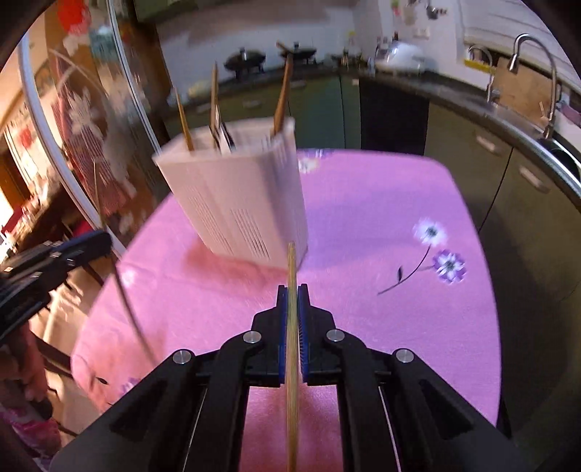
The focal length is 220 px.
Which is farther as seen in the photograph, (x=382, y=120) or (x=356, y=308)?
(x=382, y=120)

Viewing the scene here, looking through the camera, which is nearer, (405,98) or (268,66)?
(405,98)

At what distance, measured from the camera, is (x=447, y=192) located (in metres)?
0.311

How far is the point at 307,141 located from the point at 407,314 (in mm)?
1629

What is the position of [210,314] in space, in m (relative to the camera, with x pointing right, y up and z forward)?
(-0.092, -0.089, 0.243)

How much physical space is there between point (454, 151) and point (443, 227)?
23.64 inches

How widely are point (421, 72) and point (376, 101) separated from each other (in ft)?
1.407

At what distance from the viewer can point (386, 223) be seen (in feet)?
0.954

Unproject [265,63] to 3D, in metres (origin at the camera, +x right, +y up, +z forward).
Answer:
(-0.195, 1.527, 1.493)

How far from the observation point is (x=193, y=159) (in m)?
0.183

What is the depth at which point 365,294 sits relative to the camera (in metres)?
0.228

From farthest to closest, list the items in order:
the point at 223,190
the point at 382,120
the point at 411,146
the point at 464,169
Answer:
the point at 382,120 > the point at 411,146 > the point at 464,169 > the point at 223,190

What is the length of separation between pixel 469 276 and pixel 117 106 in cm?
140.3

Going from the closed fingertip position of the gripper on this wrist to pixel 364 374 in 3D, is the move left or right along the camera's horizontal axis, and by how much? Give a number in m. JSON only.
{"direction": "right", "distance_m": 0.023}

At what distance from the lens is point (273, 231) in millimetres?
224

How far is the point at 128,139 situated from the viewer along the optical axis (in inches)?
33.46

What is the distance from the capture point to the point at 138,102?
925mm

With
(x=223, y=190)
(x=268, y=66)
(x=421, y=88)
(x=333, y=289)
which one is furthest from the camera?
(x=268, y=66)

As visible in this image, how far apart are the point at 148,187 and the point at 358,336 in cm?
123.8

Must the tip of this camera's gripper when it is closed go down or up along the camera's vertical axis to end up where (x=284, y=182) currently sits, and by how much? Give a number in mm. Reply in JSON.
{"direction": "up", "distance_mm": 86}

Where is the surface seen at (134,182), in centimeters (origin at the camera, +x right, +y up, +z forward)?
(-75.8, 28.5, 89.1)

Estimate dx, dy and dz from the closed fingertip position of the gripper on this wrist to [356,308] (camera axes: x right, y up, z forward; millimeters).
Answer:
(70, -35, 91)

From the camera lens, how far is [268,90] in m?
1.259

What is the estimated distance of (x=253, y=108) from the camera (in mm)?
1330

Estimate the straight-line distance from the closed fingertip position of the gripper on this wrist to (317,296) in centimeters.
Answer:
11.6

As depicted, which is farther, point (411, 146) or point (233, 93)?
point (233, 93)

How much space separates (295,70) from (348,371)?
5.592ft
